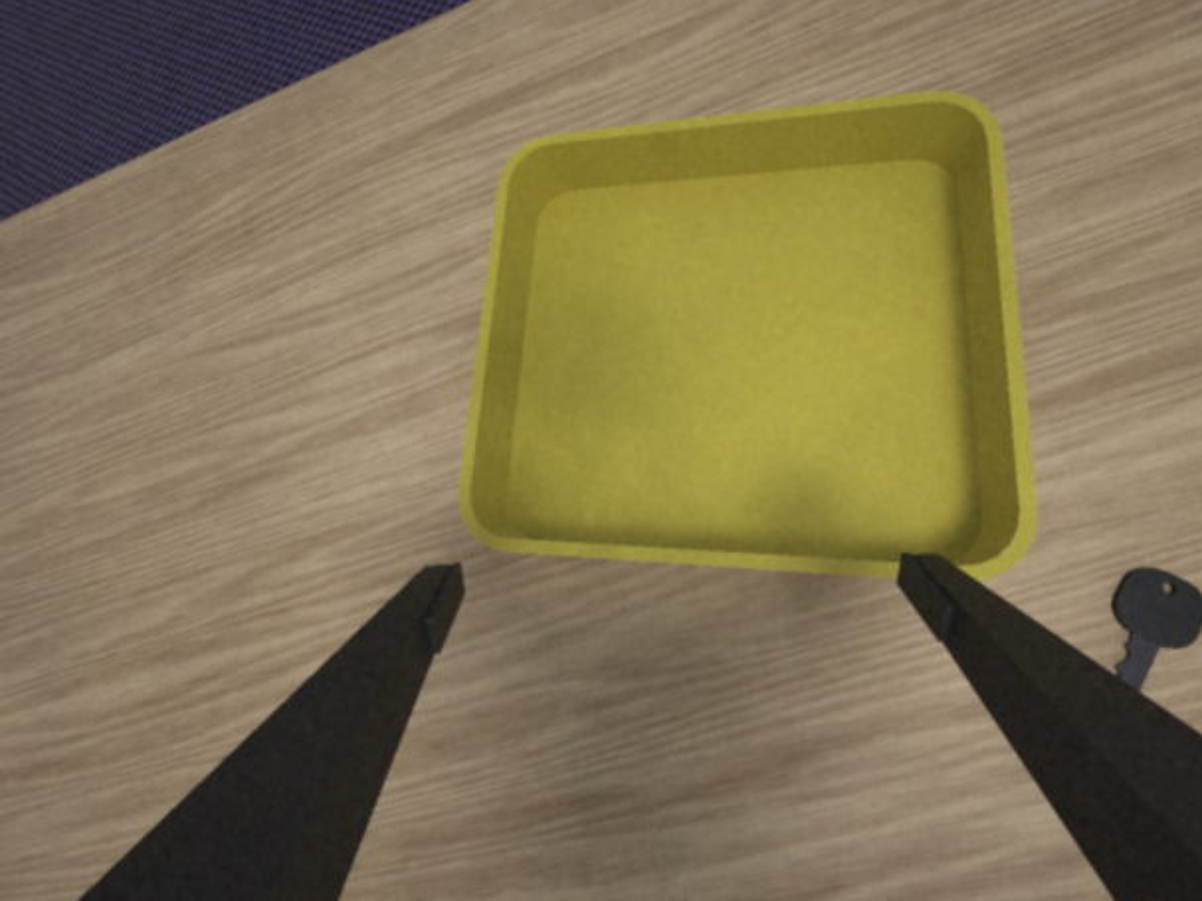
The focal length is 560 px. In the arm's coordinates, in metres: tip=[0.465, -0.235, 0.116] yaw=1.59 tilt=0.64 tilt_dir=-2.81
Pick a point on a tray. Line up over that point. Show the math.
Tray: pixel (757, 345)
Going straight down, the gripper lands at: (722, 566)
Gap right in the image: about 0.021 m
Gap up in the image: about 0.093 m
Image right, in the arm's axes = (cos(yaw), sin(yaw)) = (cos(1.59), sin(1.59)) = (-0.019, 1.000)
Image up, in the arm's axes = (-sin(yaw), cos(yaw)) = (-1.000, -0.019)
Move = gap right * image right + gap up * image up = 0.021 * (-0.019, 1.000) + 0.093 * (-1.000, -0.019) = (-0.093, 0.019) m
Target = tip + move = (0.465, -0.235) + (-0.093, 0.019) = (0.372, -0.216) m
Distance to move = sqrt((-0.093)^2 + 0.019^2) = 0.095 m
Lined up already (within 0.02 m)? 0.095 >= 0.02, so no
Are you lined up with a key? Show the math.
Key: pixel (1155, 618)
Going straight down, the gripper lands at: (722, 566)
Gap right in the image: about 0.146 m
Gap up in the image: about -0.021 m
Image right, in the arm's axes = (cos(yaw), sin(yaw)) = (cos(1.59), sin(1.59)) = (-0.019, 1.000)
Image up, in the arm's axes = (-sin(yaw), cos(yaw)) = (-1.000, -0.019)
Move = gap right * image right + gap up * image up = 0.146 * (-0.019, 1.000) + (-0.021) * (-1.000, -0.019) = (0.018, 0.146) m
Target = tip + move = (0.465, -0.235) + (0.018, 0.146) = (0.483, -0.089) m
Distance to move = sqrt(0.018^2 + 0.146^2) = 0.147 m
Lined up (within 0.02 m)? 0.147 >= 0.02, so no
